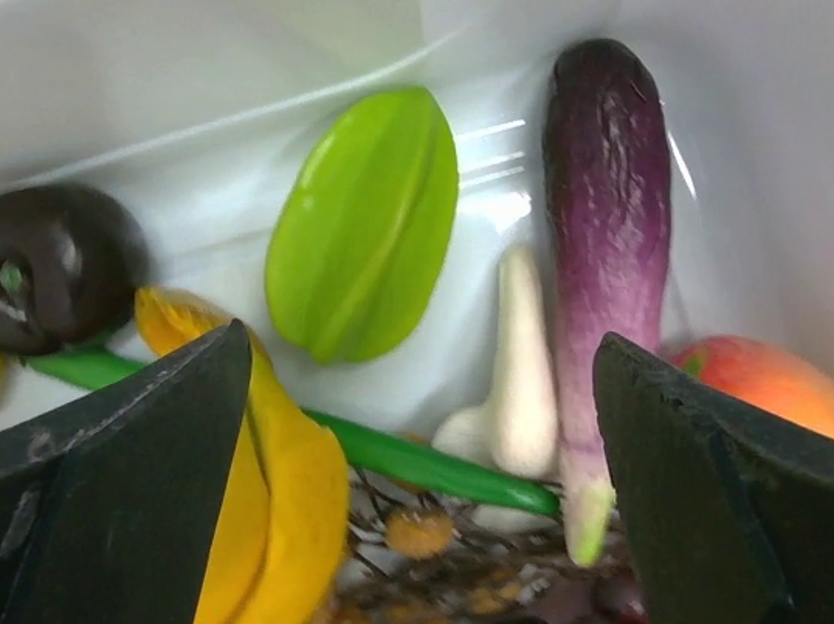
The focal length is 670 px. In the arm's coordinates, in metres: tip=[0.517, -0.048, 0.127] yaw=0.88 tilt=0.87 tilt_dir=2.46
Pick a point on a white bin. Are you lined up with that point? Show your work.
White bin: pixel (126, 39)
Going straight down, the gripper lands at: (425, 317)
Gap right in the image ~ -0.068 m
Gap up in the image ~ 0.071 m
Image right, in the arm's axes = (cos(yaw), sin(yaw)) = (cos(0.88), sin(0.88)) = (0.637, 0.771)
Image up, in the arm's axes = (-sin(yaw), cos(yaw)) = (-0.771, 0.637)
Move = gap right * image right + gap up * image up = -0.068 * (0.637, 0.771) + 0.071 * (-0.771, 0.637) = (-0.098, -0.007) m
New position = tip + move = (0.517, -0.048) + (-0.098, -0.007) = (0.419, -0.055) m
Distance to move = sqrt((-0.098)**2 + (-0.007)**2) = 0.098 m
Lined up (within 0.02 m)? 0.098 >= 0.02, so no
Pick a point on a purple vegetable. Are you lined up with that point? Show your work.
Purple vegetable: pixel (605, 132)
Going straight down, the gripper lands at: (425, 317)
Gap right in the image ~ 0.059 m
Gap up in the image ~ 0.062 m
Image right, in the arm's axes = (cos(yaw), sin(yaw)) = (cos(0.88), sin(0.88)) = (0.637, 0.771)
Image up, in the arm's axes = (-sin(yaw), cos(yaw)) = (-0.771, 0.637)
Move = gap right * image right + gap up * image up = 0.059 * (0.637, 0.771) + 0.062 * (-0.771, 0.637) = (-0.010, 0.085) m
New position = tip + move = (0.517, -0.048) + (-0.010, 0.085) = (0.507, 0.037) m
Distance to move = sqrt((-0.010)**2 + 0.085**2) = 0.086 m
Lined up (within 0.02 m)? 0.086 >= 0.02, so no
